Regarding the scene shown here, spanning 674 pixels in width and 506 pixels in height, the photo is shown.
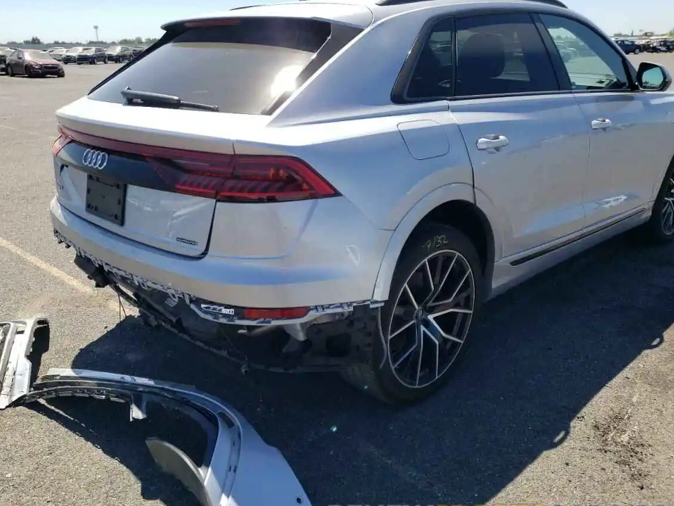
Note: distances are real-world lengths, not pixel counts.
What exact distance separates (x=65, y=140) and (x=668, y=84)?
4.19 m

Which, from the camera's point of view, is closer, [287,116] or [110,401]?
[287,116]

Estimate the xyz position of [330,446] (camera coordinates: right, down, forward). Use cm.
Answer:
(-3, 89, 275)

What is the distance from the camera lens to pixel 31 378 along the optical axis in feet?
10.1

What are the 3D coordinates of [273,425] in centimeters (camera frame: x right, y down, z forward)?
(-30, 83, 290)

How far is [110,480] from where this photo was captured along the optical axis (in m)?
2.52

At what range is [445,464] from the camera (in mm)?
2647

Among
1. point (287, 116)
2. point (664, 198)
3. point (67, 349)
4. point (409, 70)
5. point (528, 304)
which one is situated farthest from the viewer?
point (664, 198)

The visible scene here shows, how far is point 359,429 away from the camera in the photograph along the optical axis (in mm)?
2886

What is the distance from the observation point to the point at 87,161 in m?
2.80

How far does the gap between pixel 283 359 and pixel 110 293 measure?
2.19 m

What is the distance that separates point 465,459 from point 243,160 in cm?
162

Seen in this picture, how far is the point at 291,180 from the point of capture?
2.25 meters

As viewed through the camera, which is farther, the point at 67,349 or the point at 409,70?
the point at 67,349

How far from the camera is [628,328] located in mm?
3852

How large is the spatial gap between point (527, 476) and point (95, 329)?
265 cm

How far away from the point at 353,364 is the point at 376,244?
58cm

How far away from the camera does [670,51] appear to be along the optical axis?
56655 millimetres

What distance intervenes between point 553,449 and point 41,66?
107 ft

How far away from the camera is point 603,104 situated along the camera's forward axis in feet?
12.9

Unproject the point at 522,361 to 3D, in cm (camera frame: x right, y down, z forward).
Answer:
(107, 62, 348)

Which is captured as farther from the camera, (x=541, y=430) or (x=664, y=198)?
(x=664, y=198)

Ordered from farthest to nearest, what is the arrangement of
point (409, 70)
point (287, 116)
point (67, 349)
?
point (67, 349) > point (409, 70) > point (287, 116)
